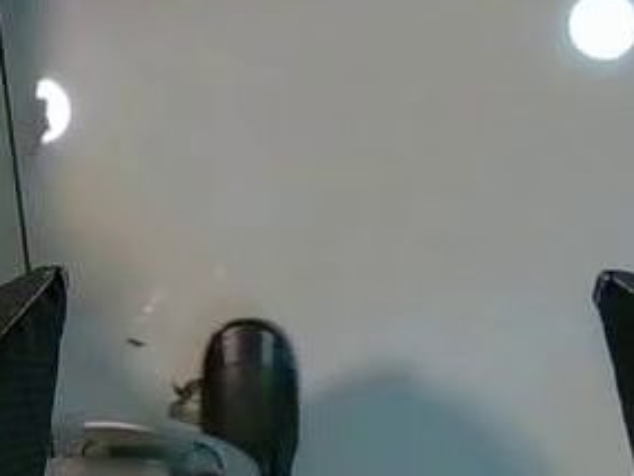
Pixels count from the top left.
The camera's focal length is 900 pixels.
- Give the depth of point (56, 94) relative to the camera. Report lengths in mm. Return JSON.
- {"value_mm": 671}
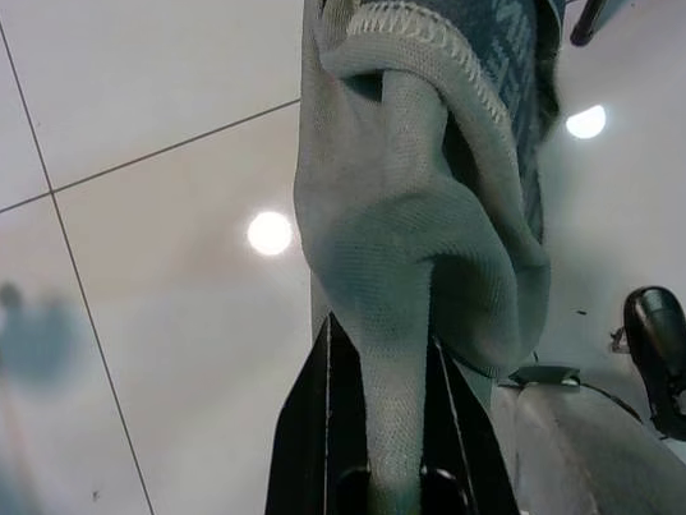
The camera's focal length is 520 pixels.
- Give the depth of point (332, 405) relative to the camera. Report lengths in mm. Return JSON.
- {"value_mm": 75}
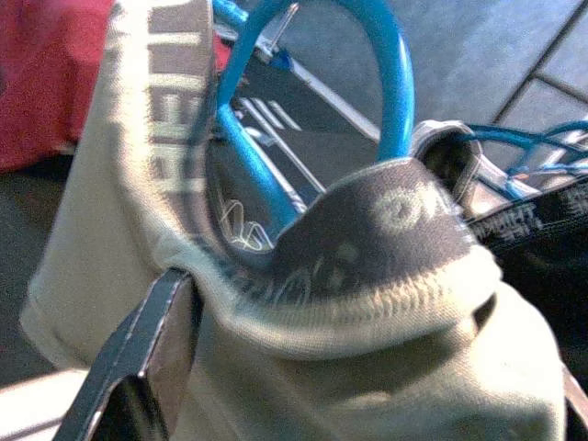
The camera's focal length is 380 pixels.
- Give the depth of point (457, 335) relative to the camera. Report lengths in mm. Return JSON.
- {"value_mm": 63}
